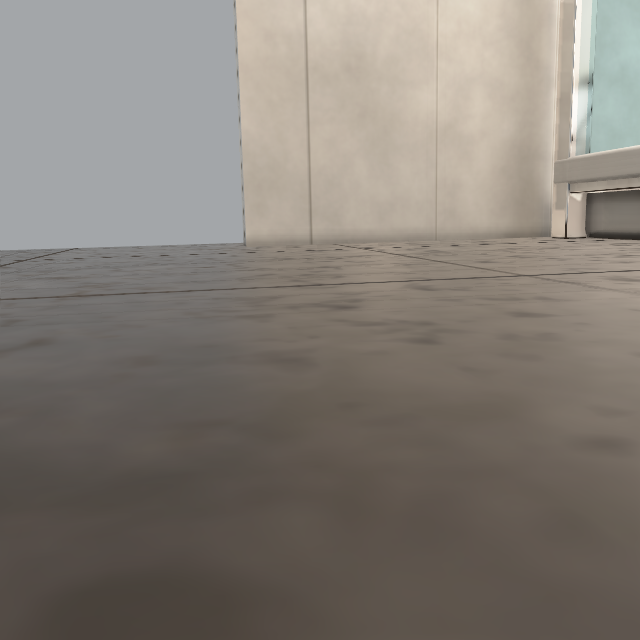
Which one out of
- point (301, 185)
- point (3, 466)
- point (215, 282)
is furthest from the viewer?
point (301, 185)

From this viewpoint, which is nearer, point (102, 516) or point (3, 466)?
point (102, 516)

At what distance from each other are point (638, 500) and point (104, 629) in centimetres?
10.6

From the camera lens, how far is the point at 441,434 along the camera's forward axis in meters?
0.170

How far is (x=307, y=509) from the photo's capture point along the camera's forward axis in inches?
5.04

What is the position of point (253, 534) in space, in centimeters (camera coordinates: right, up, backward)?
(-1.3, -4.1, -11.8)

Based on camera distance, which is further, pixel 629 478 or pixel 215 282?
pixel 215 282

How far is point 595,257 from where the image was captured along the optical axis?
80.8 cm

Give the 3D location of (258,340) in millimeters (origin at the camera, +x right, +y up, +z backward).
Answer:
(-31, -10, -308)

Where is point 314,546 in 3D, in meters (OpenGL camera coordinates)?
(-0.001, -0.042, -0.114)

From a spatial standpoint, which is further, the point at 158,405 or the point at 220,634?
the point at 158,405

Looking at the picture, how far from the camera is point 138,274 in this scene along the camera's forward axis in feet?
2.347

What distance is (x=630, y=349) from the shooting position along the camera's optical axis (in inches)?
10.56

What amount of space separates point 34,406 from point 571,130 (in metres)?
1.379

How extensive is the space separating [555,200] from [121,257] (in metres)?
0.962

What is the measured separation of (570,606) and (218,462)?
8.8 centimetres

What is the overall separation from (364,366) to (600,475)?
0.390 ft

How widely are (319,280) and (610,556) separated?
19.60 inches

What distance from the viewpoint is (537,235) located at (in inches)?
59.71

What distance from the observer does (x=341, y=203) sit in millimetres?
1407

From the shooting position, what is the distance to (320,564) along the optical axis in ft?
0.353

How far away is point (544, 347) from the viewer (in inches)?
10.88

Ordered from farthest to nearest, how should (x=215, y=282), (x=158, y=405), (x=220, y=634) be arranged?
(x=215, y=282) > (x=158, y=405) > (x=220, y=634)
